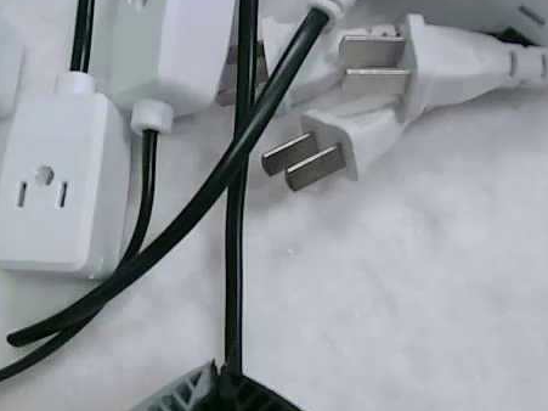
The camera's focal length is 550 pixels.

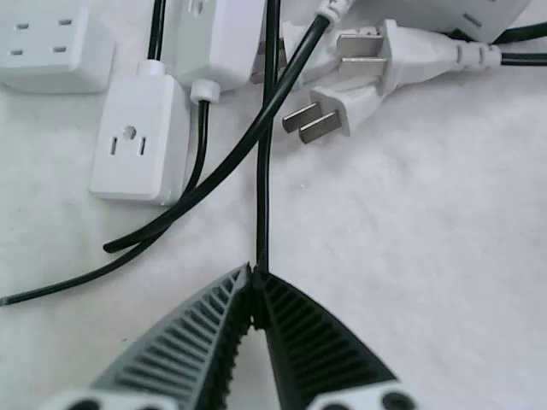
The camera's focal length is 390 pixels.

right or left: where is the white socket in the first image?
left

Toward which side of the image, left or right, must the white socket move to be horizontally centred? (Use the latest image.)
right

